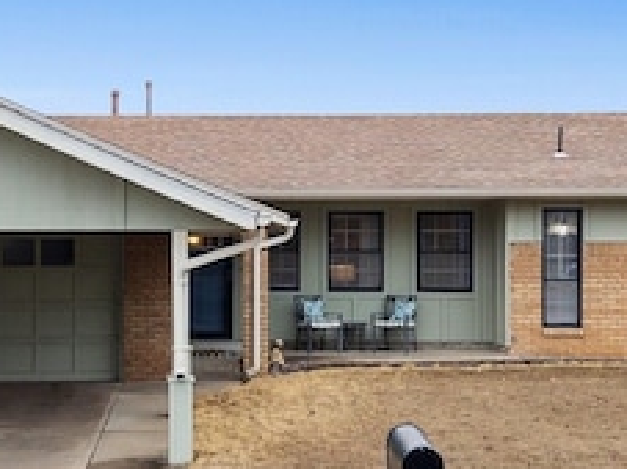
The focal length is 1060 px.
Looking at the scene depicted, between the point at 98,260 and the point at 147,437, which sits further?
the point at 98,260

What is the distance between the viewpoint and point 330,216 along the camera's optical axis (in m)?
17.7

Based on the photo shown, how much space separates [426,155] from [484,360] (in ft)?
12.6

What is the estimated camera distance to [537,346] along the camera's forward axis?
16.9 meters

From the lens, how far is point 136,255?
15.6 meters

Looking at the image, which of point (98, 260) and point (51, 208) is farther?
point (98, 260)

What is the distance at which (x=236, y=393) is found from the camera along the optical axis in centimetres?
1330

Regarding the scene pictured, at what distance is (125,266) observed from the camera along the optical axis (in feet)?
51.1

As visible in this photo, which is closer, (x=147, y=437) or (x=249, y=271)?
(x=147, y=437)

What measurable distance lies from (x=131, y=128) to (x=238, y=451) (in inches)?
440

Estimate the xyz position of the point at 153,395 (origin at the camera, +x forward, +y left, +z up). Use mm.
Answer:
(14178, 2182, -2195)

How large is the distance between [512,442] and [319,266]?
726cm

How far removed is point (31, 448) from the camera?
34.9 feet

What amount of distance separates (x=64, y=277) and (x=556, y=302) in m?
7.64

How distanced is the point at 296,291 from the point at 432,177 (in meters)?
2.82

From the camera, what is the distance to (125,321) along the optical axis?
15.6 m

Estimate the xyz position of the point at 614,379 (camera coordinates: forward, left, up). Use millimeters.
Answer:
(15181, -4082, -2011)

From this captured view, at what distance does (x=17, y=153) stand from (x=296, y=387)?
17.8 ft

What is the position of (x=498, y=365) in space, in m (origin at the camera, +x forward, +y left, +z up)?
(16.17, -2.70, -1.96)

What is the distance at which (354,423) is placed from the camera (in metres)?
11.7

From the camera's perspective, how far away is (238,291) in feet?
56.8
